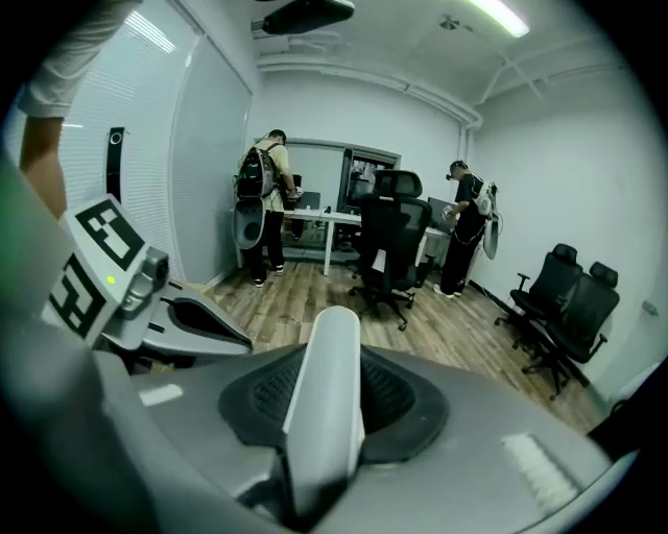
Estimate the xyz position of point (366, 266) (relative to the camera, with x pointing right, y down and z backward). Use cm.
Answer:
(25.6, -1.3, -121.4)

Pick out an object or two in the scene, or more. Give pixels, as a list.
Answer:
- white handle (329, 334)

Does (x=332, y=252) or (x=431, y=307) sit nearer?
(x=431, y=307)

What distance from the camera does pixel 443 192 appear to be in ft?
7.416

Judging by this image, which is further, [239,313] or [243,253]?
[243,253]

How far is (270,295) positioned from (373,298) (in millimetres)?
1053

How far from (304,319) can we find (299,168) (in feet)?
7.019

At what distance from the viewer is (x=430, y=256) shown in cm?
109.3

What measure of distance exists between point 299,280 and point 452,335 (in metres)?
1.702

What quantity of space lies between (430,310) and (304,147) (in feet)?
8.977

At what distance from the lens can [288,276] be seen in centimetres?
188.8

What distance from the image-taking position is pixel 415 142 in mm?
1945

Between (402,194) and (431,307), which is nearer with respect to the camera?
(402,194)

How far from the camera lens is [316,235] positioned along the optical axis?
293.2 cm

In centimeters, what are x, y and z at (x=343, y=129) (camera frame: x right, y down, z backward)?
(14.6, -200.7, -186.5)

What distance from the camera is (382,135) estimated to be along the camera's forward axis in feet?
6.261

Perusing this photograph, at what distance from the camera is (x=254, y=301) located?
136.4 cm

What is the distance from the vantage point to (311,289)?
168.4 cm
